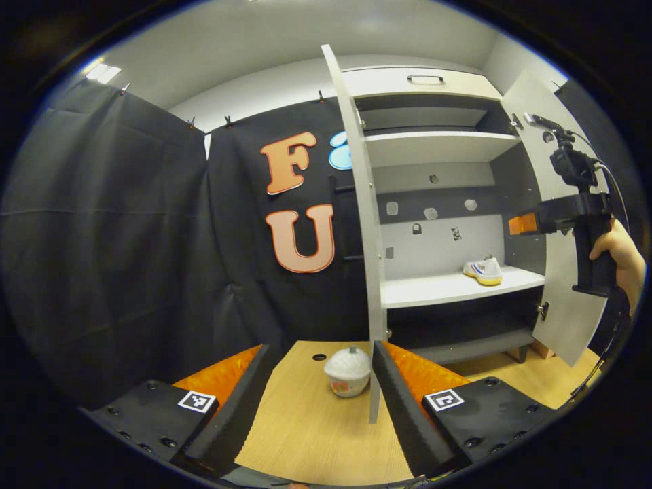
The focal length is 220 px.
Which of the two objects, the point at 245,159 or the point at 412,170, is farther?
the point at 245,159

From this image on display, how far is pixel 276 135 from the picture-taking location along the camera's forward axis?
3.042ft

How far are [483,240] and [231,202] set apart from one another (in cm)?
111.2

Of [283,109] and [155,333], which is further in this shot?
[283,109]

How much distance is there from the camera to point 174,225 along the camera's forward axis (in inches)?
28.67

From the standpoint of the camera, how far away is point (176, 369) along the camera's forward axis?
537 mm

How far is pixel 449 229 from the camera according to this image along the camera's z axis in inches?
26.89

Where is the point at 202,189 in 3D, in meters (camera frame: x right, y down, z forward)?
(-0.613, -0.314, 0.922)

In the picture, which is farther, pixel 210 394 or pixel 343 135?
pixel 343 135

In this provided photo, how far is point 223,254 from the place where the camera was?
37.73 inches

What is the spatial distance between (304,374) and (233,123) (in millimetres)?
1402

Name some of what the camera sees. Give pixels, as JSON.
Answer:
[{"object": "wooden floor", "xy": [307, 435]}]

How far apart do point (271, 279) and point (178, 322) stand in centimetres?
49.0

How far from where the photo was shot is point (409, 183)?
0.70m

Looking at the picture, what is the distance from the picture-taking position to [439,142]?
1.638ft

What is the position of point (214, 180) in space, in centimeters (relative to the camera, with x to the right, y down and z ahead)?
(-55.9, -36.6, 95.3)

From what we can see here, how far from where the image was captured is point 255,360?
0.371ft

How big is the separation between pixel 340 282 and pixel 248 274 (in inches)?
17.26
